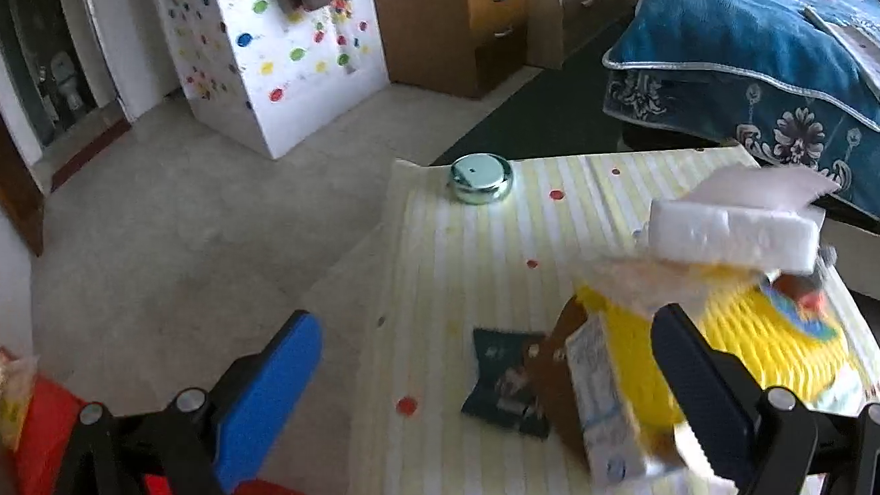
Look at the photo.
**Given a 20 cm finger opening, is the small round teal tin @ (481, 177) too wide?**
no

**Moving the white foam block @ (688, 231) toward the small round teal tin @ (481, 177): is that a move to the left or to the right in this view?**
left

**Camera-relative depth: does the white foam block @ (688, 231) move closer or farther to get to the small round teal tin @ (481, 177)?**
farther

